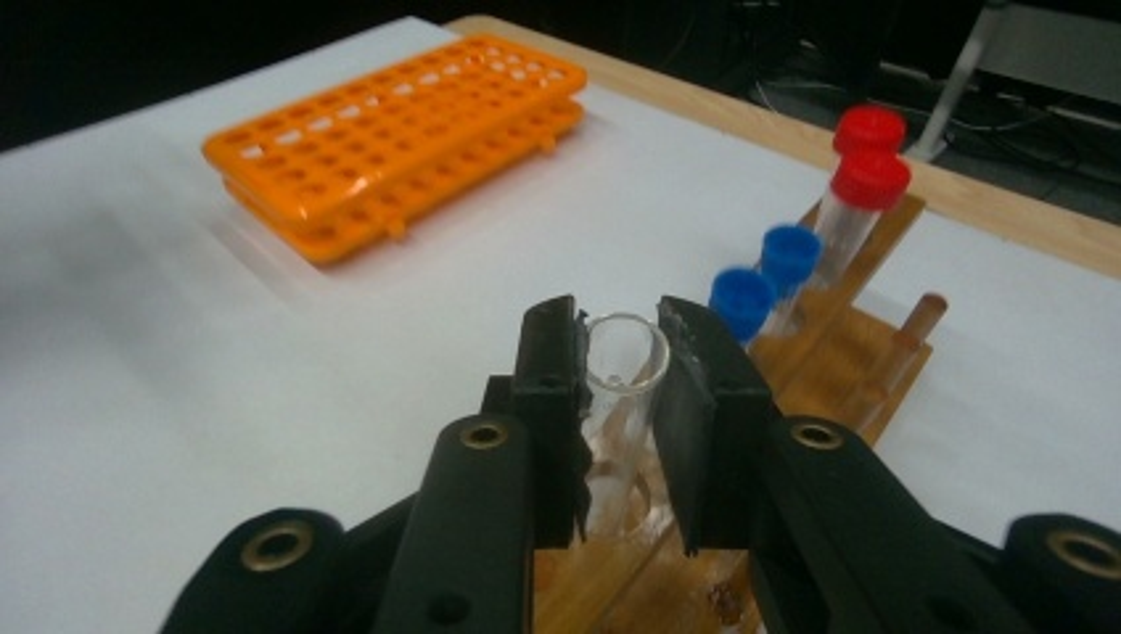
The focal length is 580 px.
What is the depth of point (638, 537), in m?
0.141
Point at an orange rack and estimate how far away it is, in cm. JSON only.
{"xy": [345, 165], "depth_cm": 33.8}
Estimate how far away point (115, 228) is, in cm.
37.5
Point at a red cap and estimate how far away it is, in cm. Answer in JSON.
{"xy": [871, 183], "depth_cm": 17.2}
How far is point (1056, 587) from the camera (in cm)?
5.1
